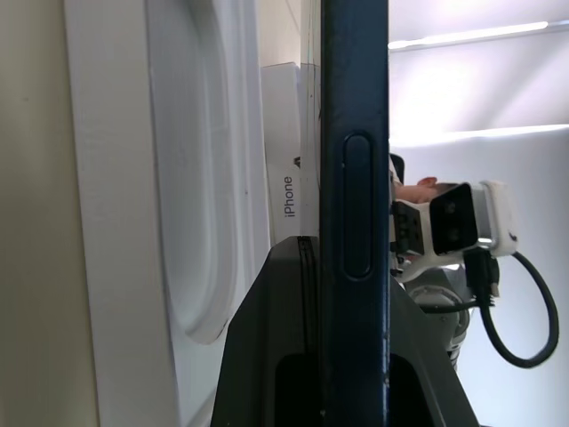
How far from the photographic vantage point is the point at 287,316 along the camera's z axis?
64 mm

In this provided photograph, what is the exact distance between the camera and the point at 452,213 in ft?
0.749

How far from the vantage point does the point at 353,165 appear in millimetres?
56

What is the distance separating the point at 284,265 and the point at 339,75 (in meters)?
0.039

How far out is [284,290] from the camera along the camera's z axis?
0.068 m

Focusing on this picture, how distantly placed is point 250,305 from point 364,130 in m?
0.038

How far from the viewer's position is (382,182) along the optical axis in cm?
5.6

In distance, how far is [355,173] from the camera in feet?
0.183

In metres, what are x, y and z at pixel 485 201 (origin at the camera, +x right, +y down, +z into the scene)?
(0.125, -0.008, 0.215)

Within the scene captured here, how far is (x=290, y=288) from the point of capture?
0.068 metres

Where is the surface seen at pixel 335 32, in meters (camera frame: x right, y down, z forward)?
(0.008, -0.029, 0.056)

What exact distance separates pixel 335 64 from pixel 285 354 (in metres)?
0.049

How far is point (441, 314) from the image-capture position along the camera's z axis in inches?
11.83

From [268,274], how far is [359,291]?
0.023 metres

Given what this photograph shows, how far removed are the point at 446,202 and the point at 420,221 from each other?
0.078 feet

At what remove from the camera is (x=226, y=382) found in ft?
0.190

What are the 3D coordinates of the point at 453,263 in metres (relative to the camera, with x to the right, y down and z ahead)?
(0.118, 0.034, 0.243)
